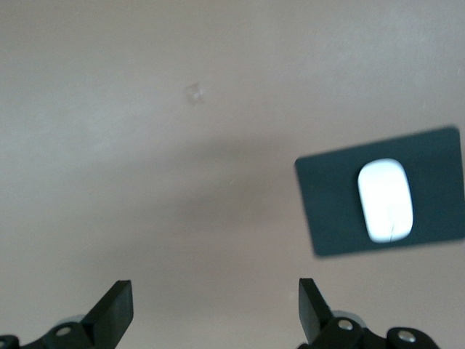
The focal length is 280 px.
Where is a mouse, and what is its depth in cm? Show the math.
Location: (383, 182)
Edges: (378, 159), (394, 240)
Size in pixels = sqrt((394 - 378)^2 + (240 - 159)^2) = 83 px
Physical size: about 11.5 cm
Depth = focal length * physical size / size in pixels = 280 * 11.5 / 83 = 38.8 cm
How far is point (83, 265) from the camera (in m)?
0.53
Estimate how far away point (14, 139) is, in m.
0.48
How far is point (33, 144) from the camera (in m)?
0.48
